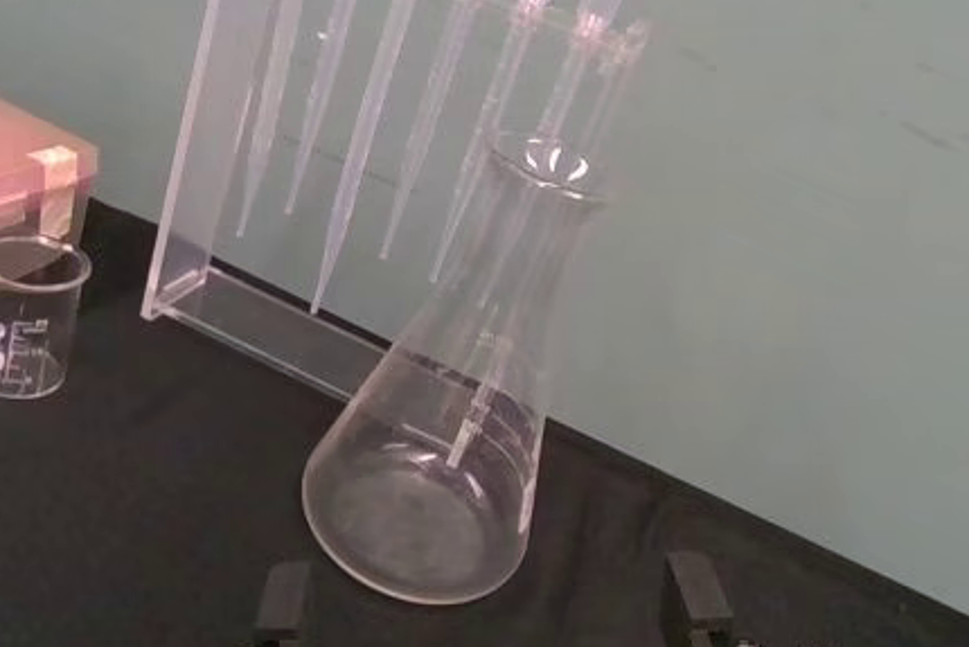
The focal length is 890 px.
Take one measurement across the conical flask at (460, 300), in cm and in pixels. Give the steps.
Physical span ≈ 15.8 cm
Edge pixels: (396, 595), (497, 135)
Apparent span = √((497 − 396)² + (595 − 135)²) = 471 px
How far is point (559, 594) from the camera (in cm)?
32.7
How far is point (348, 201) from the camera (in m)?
0.37
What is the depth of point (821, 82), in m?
0.56
